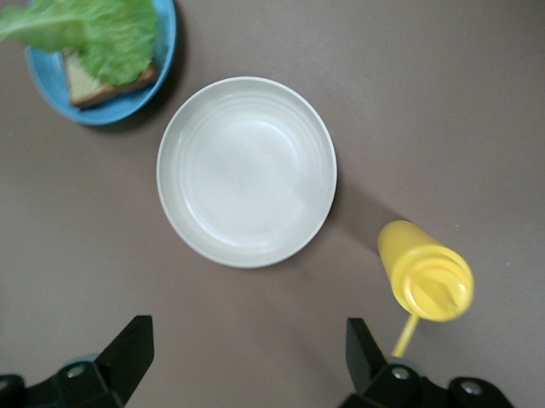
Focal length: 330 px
If a perception system reported the lettuce leaf at (112, 33)'s side relative to the gripper in the camera view without error, which side would it report, left or right?
(A) right
(B) left

(B)

Would the centre of the photo get closer to the lettuce leaf at (112, 33) if the lettuce leaf at (112, 33) were nudged slightly leftward?
(A) yes
(B) no

(B)

